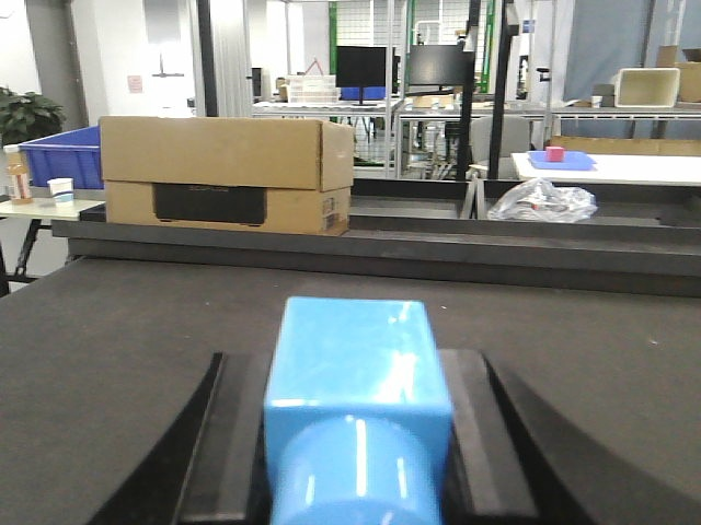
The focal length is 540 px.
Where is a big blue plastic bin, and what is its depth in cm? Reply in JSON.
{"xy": [60, 153], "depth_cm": 173.2}
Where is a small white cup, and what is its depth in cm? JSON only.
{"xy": [61, 189], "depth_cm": 166.7}
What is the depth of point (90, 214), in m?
1.508
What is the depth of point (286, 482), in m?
0.078
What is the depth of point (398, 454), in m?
0.080
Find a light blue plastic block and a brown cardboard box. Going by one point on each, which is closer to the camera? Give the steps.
Light blue plastic block: pixel (356, 439), depth ≈ 8.1 cm
Brown cardboard box: pixel (225, 176), depth ≈ 103.1 cm
Depths: 8.1 < 103.1
Closer to the camera: light blue plastic block
